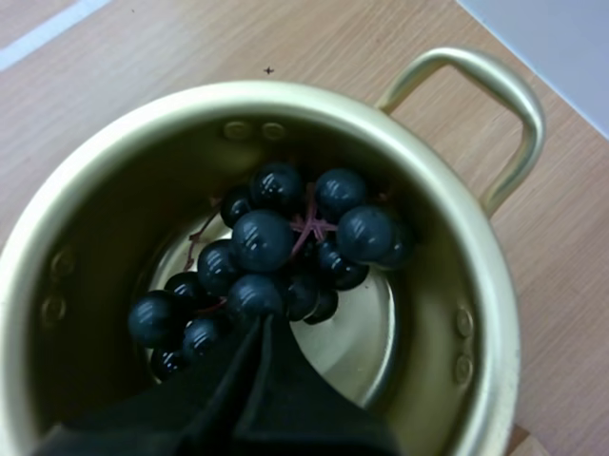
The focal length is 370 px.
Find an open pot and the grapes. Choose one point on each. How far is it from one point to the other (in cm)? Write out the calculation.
Open pot: at (286, 90), depth ≈ 12.4 cm
Grapes: at (277, 242), depth ≈ 11.9 cm
Gap across the image ≈ 5.1 cm
Depth gap = 12.4 - 11.9 = 0.5 cm
Distance = √(gap across the image² + depth gap²) = √(5.1² + 0.5²) = 5.1 cm
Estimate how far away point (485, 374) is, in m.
0.108
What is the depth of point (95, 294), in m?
0.145
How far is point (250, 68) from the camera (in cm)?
21.1
